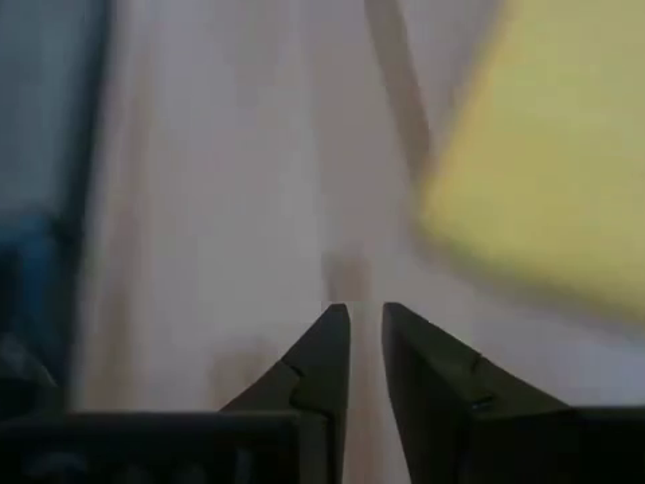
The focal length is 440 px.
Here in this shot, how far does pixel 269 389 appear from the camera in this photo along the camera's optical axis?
0.210 feet

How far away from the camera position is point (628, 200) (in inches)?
5.13

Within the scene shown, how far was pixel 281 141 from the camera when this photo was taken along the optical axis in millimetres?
169

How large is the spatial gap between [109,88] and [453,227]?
0.167 metres

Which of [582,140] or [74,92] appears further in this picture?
[74,92]

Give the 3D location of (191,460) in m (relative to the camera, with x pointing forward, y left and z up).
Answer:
(0.036, 0.011, -0.018)

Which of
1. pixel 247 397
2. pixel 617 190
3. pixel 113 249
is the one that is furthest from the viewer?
pixel 113 249

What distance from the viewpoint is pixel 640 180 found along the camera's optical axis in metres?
0.131

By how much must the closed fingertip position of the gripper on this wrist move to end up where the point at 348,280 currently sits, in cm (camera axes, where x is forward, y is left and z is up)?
(3.4, 0.2, 0.7)

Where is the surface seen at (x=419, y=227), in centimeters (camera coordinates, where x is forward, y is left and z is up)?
(14.3, -3.2, 0.5)

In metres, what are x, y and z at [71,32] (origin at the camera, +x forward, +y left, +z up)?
(0.214, 0.123, 0.103)

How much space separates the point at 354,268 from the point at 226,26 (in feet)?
0.441

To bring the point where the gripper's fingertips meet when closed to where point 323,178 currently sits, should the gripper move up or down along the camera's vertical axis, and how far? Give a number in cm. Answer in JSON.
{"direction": "up", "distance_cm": 4.2}

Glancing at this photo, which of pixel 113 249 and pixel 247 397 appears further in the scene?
pixel 113 249

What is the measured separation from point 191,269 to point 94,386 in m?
0.054

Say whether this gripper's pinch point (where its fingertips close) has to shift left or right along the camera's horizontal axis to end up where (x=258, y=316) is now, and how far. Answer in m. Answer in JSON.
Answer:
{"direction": "left", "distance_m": 0.032}

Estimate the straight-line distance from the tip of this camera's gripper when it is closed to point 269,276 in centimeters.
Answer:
5.1

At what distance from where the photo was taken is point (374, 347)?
0.435 ft

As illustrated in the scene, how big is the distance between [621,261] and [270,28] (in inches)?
6.43

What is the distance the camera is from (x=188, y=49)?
20.1 cm

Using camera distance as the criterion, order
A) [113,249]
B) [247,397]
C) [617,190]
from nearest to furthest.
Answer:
[247,397]
[617,190]
[113,249]

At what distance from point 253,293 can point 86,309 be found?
0.068 meters

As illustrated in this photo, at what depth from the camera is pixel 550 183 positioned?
0.138 meters

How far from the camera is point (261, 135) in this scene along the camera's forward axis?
17.2cm

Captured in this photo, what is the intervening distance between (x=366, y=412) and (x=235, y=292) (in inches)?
2.32

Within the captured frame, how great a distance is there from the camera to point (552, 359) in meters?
0.123
